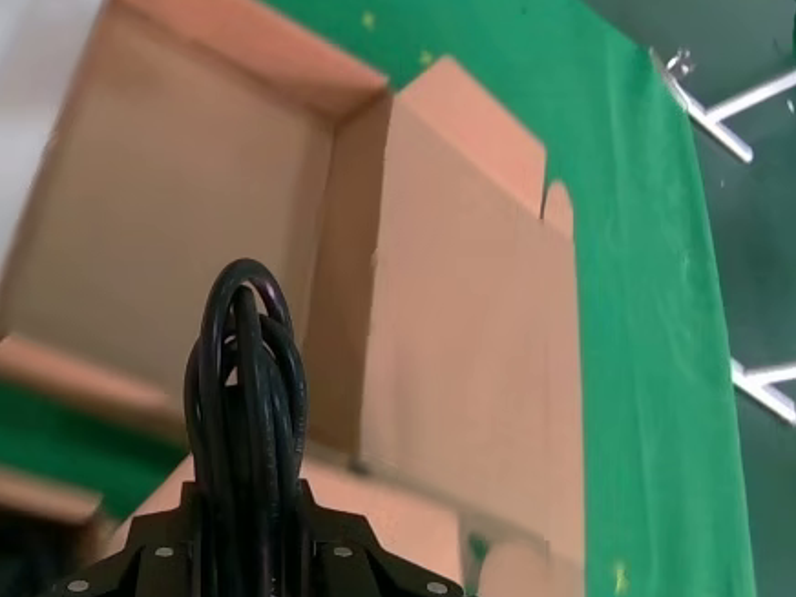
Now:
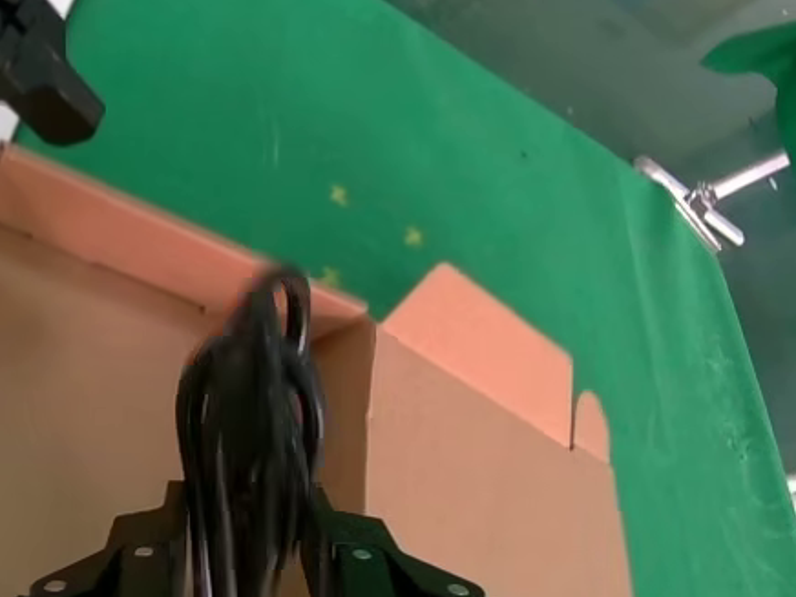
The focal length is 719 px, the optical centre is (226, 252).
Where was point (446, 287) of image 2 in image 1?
[449, 74]
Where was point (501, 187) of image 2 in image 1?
[501, 32]
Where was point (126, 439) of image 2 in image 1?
[217, 157]
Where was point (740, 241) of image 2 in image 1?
[750, 160]
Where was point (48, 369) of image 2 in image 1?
[164, 105]
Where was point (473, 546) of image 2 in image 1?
[457, 250]
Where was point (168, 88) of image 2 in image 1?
out of view
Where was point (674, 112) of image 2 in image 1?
[698, 32]
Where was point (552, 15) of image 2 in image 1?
out of view
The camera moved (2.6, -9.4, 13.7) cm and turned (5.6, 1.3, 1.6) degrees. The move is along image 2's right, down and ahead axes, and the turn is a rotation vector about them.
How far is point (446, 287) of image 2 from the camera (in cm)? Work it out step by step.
Match in image 1: (449, 74)
Lens distortion: small
Corrected for the turn = (449, 74) rotated by (-5.6, -1.3, -1.6) degrees = (423, 142)
Parallax in y = 142 - 287 = -145 px
Pixels from centre = 142 - 252 = -110 px
Depth = (focal length * move down - pixels from centre * move ahead) / parallax = (719 * (-9.4) - (-110) * 13.7) / (-145) = (-6758.6 - (-1507)) / (-145) = -5251.6 / (-145) = 36.2 cm
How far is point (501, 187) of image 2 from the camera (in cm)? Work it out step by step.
Match in image 1: (501, 32)
Lens distortion: small
Corrected for the turn = (501, 32) rotated by (-5.6, -1.3, -1.6) degrees = (471, 101)
Parallax in y = 101 - 187 = -86 px
Pixels from centre = 101 - 252 = -151 px
Depth = (focal length * move down - pixels from centre * move ahead) / parallax = (719 * (-9.4) - (-151) * 13.7) / (-86) = (-6758.6 - (-2068.7)) / (-86) = -4689.9 / (-86) = 54.5 cm
